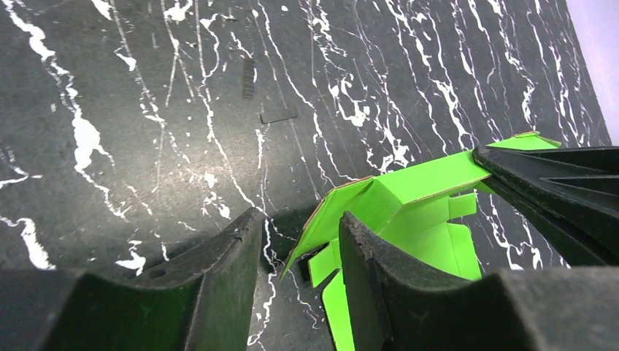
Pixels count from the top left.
Which is the more faraway one, the spot at pixel column 148, row 103 or the spot at pixel column 369, row 18?
the spot at pixel column 369, row 18
Distance of the spot at pixel column 427, row 210 from the lens? I need it in inches.
about 10.4 in
camera to the spot at pixel column 85, row 93 distance pls
I need it in inches.
about 6.7 in
How much greater is the camera distance to the spot at pixel column 293, row 161 than to the spot at pixel column 58, row 175? I need it in inches.
about 2.7 in
